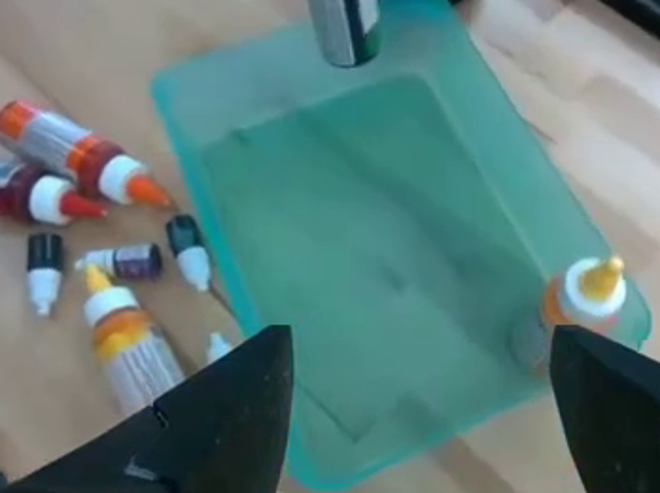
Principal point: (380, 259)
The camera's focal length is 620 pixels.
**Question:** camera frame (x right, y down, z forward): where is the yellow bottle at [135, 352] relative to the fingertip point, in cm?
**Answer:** (-13.5, 3.2, 20.7)

